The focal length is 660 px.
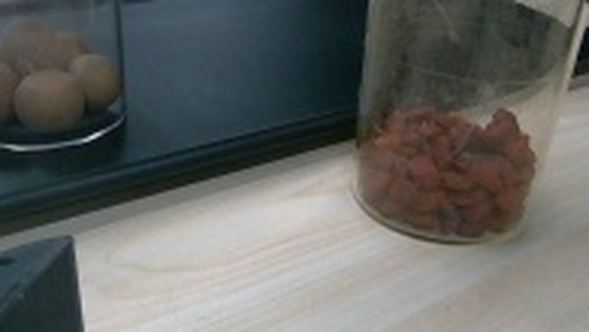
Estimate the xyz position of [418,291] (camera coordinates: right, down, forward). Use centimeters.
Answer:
(3.7, 3.8, 19.4)

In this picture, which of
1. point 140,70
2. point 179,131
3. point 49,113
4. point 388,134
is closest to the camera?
point 388,134

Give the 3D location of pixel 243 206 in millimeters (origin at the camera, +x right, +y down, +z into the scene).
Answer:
(-18, 14, 228)

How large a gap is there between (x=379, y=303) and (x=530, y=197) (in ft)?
0.24

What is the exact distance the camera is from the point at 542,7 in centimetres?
17.7

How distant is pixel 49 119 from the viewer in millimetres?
232

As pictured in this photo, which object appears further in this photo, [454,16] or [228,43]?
[228,43]

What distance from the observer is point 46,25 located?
0.22 m

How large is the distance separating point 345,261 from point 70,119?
11.1 centimetres

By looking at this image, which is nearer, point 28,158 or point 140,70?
point 28,158

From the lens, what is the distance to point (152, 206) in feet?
0.74

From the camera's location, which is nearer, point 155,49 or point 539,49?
point 539,49

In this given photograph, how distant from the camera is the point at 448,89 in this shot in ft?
0.62

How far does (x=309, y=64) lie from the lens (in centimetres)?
32.2

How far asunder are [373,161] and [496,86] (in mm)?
48

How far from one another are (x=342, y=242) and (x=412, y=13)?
0.07m

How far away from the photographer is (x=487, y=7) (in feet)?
0.58

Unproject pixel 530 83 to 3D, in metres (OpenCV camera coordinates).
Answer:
(0.068, -0.024, 0.190)

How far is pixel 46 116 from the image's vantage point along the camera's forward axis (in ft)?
0.76

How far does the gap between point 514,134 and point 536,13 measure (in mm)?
37

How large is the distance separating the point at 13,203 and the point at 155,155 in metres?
0.06

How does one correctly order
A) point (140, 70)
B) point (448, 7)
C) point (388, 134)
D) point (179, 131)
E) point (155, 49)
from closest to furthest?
point (448, 7), point (388, 134), point (179, 131), point (140, 70), point (155, 49)

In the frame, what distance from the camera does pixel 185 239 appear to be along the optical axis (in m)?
0.21
